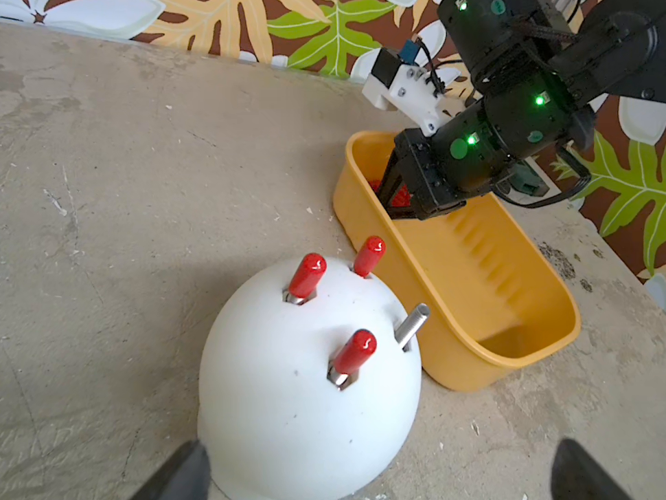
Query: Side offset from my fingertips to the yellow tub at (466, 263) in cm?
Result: 8.6 centimetres right
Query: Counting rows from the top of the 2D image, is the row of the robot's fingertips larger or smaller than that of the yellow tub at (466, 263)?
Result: larger
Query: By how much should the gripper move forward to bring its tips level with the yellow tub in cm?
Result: 35.0 centimetres
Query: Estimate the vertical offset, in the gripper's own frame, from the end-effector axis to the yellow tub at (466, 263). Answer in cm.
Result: 18.4 centimetres down
